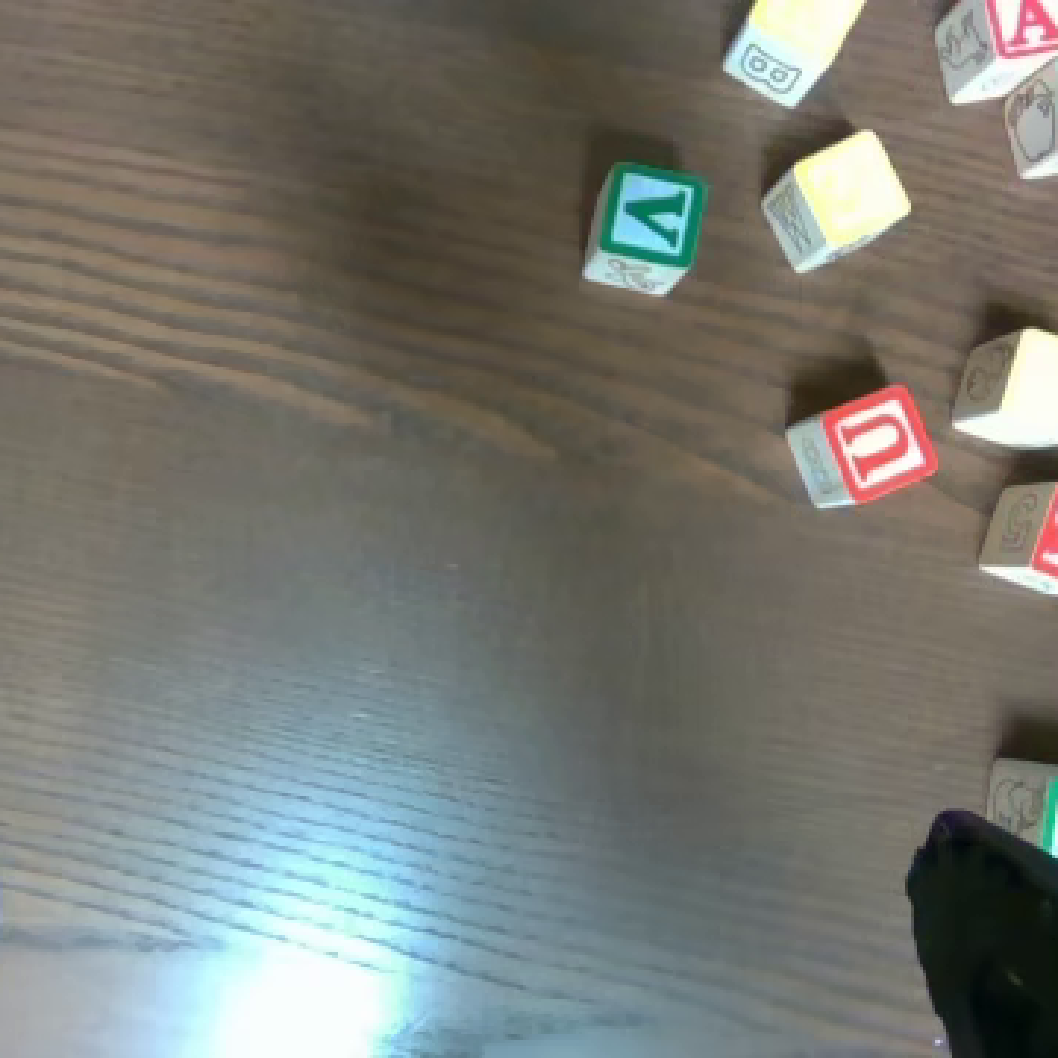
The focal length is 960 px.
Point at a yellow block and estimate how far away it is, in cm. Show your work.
Location: (844, 174)
Opposite edges: (832, 148), (874, 233)
Size in the image = sqrt((874 - 832)^2 + (233 - 148)^2) = 95 px
Real size: about 3.0 cm
Depth = focal length * real size / size in the image = 960 * 3.0 / 95 = 30.3 cm
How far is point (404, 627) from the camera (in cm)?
32.3
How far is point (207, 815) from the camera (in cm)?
31.9
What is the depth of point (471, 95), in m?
0.329
